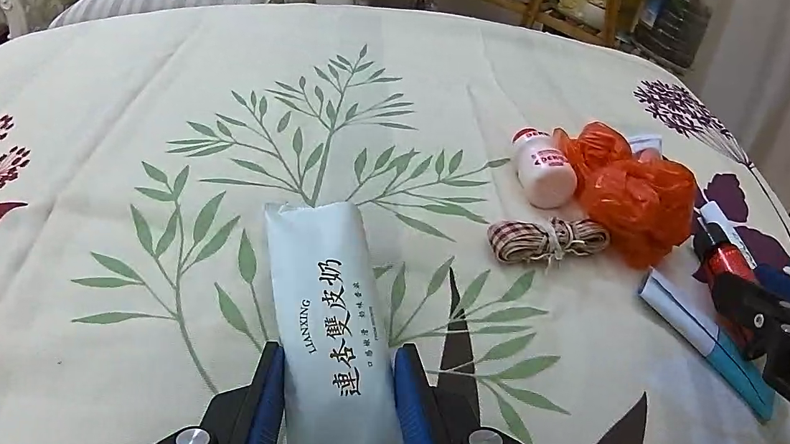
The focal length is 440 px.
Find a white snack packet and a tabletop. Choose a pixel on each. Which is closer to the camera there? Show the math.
White snack packet: pixel (332, 338), depth ≈ 11.8 cm
Tabletop: pixel (54, 231), depth ≈ 17.0 cm
Comparison: 11.8 < 17.0
Closer: white snack packet
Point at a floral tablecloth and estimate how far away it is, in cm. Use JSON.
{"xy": [54, 188], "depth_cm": 19.0}
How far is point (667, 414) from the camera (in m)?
0.122
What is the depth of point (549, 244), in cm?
16.2
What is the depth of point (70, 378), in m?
0.126
